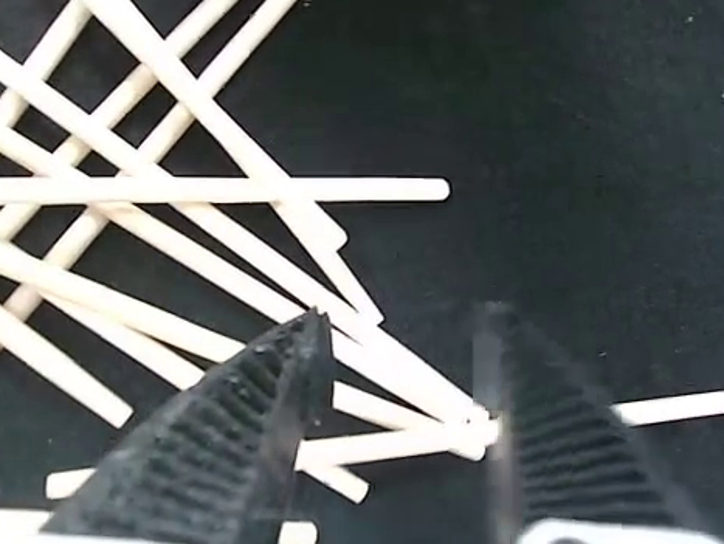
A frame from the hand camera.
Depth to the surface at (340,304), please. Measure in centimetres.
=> around 17.7 cm
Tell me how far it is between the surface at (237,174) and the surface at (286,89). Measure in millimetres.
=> around 28 mm
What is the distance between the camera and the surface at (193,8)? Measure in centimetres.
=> around 18.9 cm
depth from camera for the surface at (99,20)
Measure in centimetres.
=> around 18.2 cm
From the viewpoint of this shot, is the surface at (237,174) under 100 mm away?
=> no
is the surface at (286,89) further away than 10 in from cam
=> no
